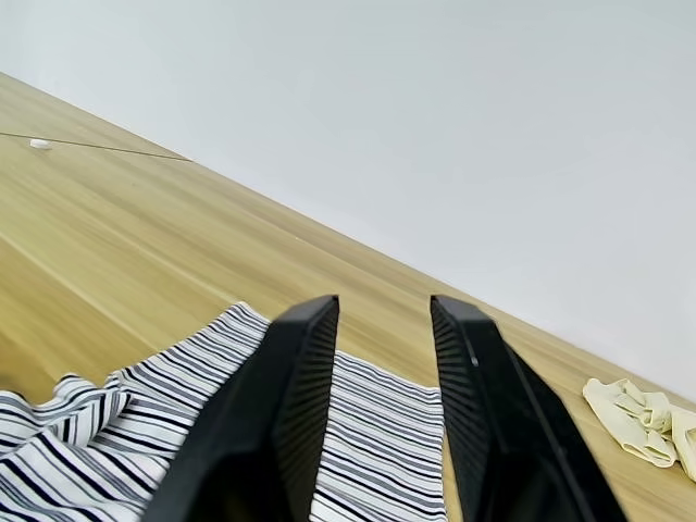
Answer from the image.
Distance of the point at (448,374) from the lens? -> 75 mm
Determine whether the crumpled beige cloth at (642,408) is located at a distance greater than 200 mm from the camera. -> yes
How far from the camera would you say the point at (601,332) is? -> 598 mm
Say how far the point at (289,380) is from the crumpled beige cloth at (642,408). -> 629 mm
How far into the scene is the point at (119,307), counting from the camera? -> 332 mm
